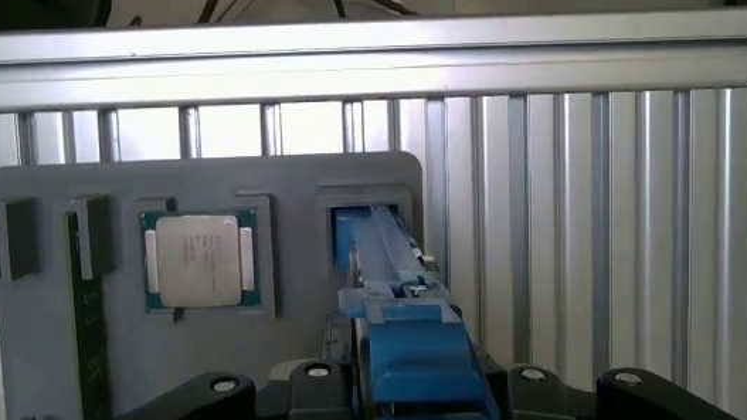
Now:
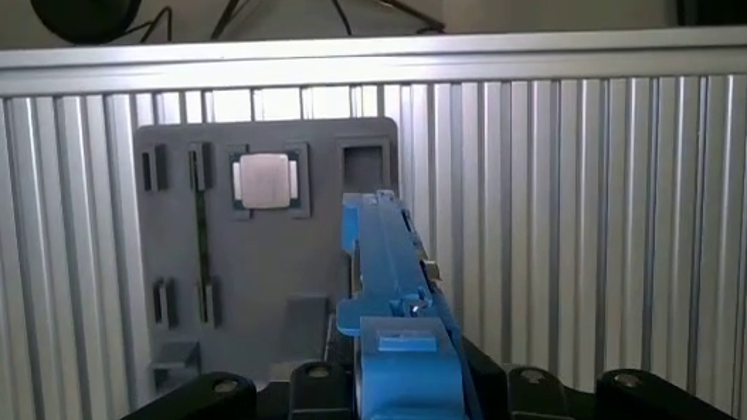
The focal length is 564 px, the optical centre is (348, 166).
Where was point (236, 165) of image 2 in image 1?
[150, 234]
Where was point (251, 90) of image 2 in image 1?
[182, 108]
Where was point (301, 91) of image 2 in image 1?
[263, 110]
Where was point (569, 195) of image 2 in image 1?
[701, 278]
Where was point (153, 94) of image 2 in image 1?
[22, 115]
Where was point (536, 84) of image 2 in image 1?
[646, 98]
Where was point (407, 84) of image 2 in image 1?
[436, 98]
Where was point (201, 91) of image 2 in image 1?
[100, 110]
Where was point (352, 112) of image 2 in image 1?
[346, 145]
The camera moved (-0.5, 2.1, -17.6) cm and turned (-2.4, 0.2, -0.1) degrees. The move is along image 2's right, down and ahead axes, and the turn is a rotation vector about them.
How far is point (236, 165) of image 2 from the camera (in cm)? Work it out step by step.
Same point in image 1: (150, 234)
Lens distortion: small
Without the rotation = (150, 234) rotated by (2.4, -0.2, 0.1) degrees = (149, 210)
Shift in x = 149 - 236 = -87 px
Pixels from centre = 149 - 348 = -199 px
Depth = (focal length × move right - pixels from centre × move ahead) / shift = (564 × (-0.5) - (-199) × (-17.6)) / (-87) = (-282 - 3502.4) / (-87) = -3784.4 / (-87) = 43.5 cm
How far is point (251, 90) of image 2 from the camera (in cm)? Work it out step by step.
Same point in image 1: (182, 108)
Lens distortion: small
Without the rotation = (182, 108) rotated by (2.4, -0.2, 0.1) degrees = (179, 84)
Shift in x = 179 - 251 = -72 px
Pixels from centre = 179 - 348 = -169 px
Depth = (focal length × move right - pixels from centre × move ahead) / shift = (564 × (-0.5) - (-169) × (-17.6)) / (-72) = (-282 - 2974.4) / (-72) = -3256.4 / (-72) = 45.2 cm
